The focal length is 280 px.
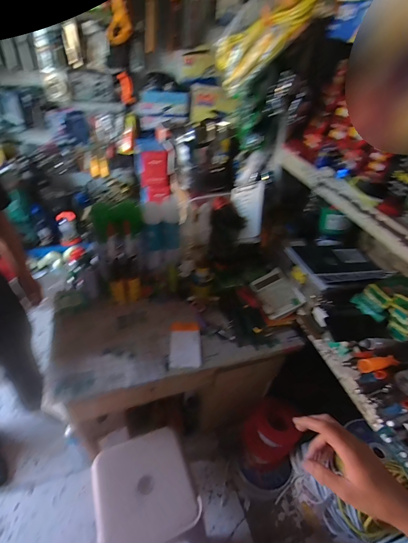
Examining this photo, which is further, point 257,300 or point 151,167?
point 151,167

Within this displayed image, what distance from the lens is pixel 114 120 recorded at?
1965 mm

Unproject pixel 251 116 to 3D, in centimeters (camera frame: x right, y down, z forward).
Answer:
(14.8, -48.6, 88.4)

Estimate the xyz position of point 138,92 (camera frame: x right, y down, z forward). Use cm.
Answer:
(-43.5, -120.0, 189.7)

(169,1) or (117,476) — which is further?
(169,1)

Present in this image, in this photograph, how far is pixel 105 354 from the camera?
83.4 cm

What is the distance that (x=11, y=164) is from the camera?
1906mm

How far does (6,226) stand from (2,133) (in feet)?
4.432

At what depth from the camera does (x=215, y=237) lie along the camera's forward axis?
3.443ft

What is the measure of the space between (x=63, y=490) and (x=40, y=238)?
159.0 cm

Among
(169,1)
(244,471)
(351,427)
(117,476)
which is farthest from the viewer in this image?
(169,1)

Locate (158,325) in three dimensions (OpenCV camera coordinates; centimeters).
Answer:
(-15.8, 19.0, 99.5)

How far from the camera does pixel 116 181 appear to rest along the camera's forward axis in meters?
2.269

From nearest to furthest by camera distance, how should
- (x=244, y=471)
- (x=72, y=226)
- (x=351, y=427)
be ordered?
(x=351, y=427) → (x=244, y=471) → (x=72, y=226)

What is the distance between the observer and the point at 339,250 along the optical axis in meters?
1.021

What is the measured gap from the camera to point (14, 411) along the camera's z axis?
140.0 cm

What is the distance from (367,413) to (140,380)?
624mm

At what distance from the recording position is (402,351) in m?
0.756

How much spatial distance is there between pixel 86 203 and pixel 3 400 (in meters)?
1.473

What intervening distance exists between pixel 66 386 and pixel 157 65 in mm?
1921

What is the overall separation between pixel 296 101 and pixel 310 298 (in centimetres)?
60.8

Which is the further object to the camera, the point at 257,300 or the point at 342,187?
the point at 257,300

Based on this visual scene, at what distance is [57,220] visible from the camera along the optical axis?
216.0 centimetres
